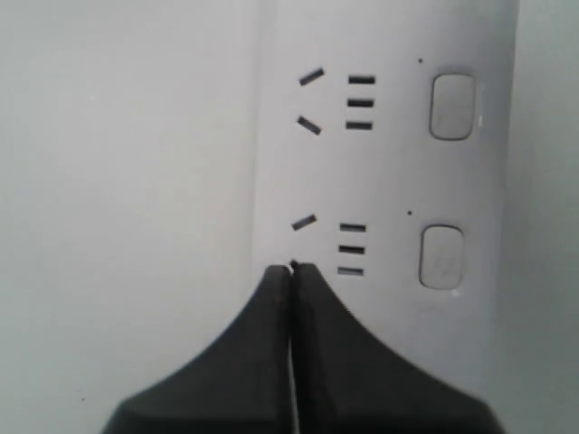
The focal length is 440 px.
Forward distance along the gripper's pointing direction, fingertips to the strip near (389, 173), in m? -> Approximately 0.024m
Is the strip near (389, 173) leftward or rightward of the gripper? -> Right
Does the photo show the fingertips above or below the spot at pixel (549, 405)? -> Above
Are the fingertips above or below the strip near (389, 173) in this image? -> Below
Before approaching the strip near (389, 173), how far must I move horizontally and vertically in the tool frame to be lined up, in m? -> Right 0.028m, then up 0.032m
